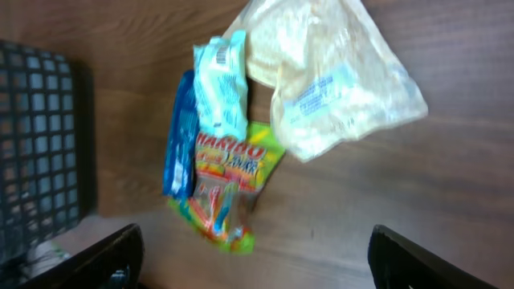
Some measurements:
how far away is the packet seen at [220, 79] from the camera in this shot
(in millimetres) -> about 304 mm
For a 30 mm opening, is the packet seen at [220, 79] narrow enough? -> no
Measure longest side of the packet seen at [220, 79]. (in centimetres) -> about 12.0 cm
